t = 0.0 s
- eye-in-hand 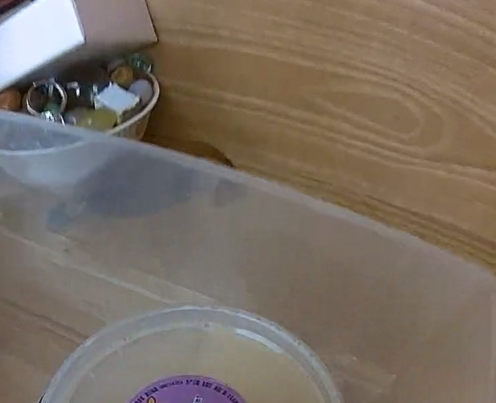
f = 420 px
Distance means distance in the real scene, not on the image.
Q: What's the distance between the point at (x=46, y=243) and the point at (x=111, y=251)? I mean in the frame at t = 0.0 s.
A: Approximately 0.035 m
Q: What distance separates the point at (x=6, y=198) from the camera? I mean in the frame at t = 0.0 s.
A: Approximately 0.177 m
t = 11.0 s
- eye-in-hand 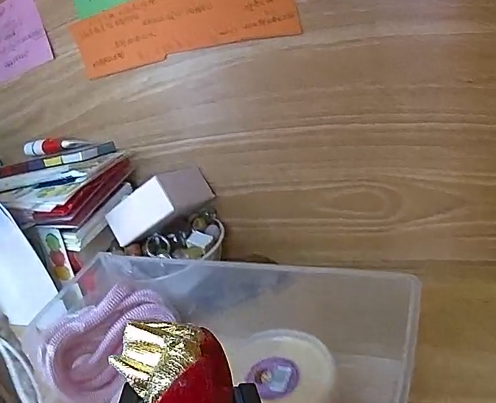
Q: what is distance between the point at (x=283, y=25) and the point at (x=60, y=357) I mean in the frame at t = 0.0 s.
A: Approximately 0.204 m
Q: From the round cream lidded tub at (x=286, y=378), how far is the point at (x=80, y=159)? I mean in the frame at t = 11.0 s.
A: Approximately 0.277 m
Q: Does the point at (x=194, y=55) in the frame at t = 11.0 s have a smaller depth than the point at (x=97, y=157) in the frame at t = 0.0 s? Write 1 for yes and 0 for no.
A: 0
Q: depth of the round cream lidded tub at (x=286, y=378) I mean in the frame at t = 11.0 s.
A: Approximately 0.200 m
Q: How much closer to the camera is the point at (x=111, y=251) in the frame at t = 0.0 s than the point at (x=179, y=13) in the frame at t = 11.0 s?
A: 0.133 m
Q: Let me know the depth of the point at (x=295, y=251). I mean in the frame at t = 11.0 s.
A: Approximately 0.404 m
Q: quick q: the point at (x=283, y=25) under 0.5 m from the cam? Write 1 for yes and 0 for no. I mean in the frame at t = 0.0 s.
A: 1
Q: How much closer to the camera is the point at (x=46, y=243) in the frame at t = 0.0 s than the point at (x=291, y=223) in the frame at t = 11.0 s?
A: 0.200 m
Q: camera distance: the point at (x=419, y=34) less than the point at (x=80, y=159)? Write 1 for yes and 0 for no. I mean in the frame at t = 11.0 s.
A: 1
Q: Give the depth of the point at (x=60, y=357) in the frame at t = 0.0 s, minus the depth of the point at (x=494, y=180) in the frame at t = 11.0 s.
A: -0.153 m
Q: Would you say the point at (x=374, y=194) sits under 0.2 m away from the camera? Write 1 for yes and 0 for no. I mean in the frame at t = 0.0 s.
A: 0
